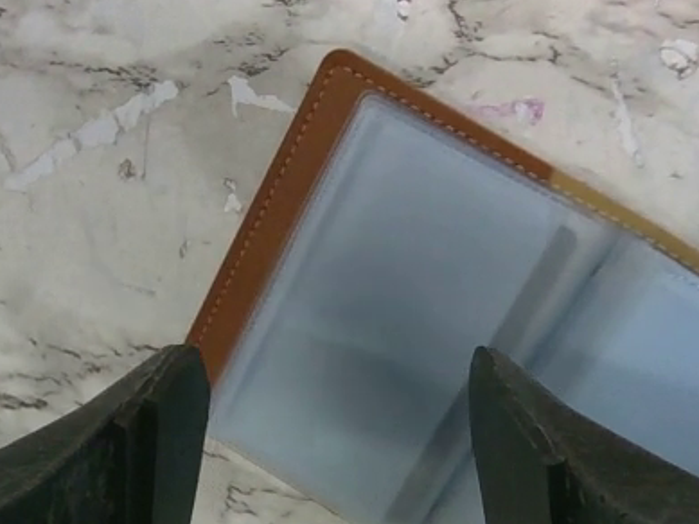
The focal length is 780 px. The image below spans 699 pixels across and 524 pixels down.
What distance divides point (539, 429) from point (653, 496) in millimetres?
23

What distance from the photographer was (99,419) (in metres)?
0.105

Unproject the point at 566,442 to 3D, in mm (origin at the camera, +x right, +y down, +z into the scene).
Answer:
(27, 22, 95)

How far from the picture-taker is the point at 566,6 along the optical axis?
0.553 feet

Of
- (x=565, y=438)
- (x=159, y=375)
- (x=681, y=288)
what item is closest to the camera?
(x=565, y=438)

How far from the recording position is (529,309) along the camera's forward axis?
0.176 m

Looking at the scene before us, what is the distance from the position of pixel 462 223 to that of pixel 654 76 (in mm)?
52

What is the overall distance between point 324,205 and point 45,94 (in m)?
0.083

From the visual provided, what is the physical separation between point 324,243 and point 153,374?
0.226 feet

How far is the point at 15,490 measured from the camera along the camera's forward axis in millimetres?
81

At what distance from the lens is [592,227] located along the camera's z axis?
6.81 inches

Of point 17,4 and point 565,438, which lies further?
point 17,4

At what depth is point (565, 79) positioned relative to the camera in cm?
17.2

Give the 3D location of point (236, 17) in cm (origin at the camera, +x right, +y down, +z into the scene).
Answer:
(-2.7, -5.9, 18.9)

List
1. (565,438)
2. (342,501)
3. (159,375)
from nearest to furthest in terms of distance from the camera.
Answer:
(565,438) < (159,375) < (342,501)

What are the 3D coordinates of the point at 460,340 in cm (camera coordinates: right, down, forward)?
(2.6, 1.8, 18.1)

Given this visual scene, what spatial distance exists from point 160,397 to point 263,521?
11.0 cm

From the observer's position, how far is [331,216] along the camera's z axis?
0.611ft

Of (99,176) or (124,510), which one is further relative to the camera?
(99,176)

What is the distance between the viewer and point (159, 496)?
4.56 inches

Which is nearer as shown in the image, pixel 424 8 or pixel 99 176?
pixel 424 8

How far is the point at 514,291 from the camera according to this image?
177 millimetres

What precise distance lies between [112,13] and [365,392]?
0.114m
